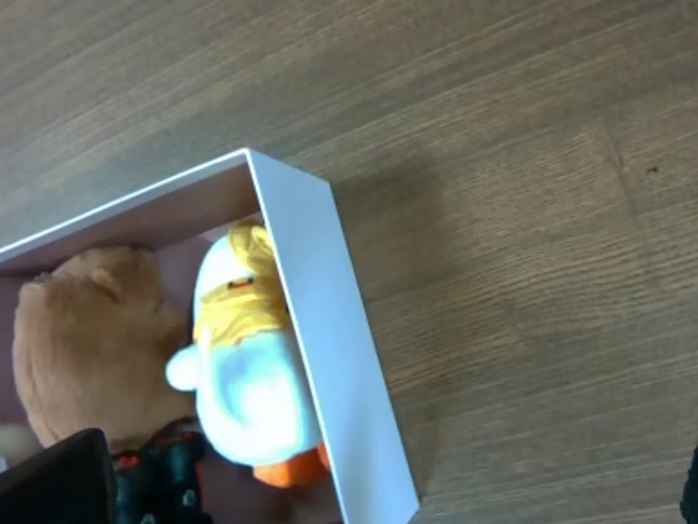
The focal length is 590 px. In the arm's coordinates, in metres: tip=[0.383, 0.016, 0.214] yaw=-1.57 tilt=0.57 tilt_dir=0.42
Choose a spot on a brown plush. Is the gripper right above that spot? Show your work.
Brown plush: pixel (98, 327)
Where the gripper would land: (518, 346)
Gap right in the picture ≈ -0.200 m
Gap up in the picture ≈ 0.009 m
Picture right, in the arm's axes = (cos(yaw), sin(yaw)) = (cos(-1.57), sin(-1.57)) = (0.001, -1.000)
Picture up, in the arm's axes = (-sin(yaw), cos(yaw)) = (1.000, 0.001)
Move = gap right × picture right + gap up × picture up = -0.200 × (0.001, -1.000) + 0.009 × (1.000, 0.001) = (0.009, 0.200) m
Target = tip + move = (0.383, 0.016) + (0.009, 0.200) = (0.392, 0.216) m
Length of the move = √(0.009² + 0.200²) = 0.200 m
Lined up (within 0.02 m)? 0.200 ≥ 0.02, so no
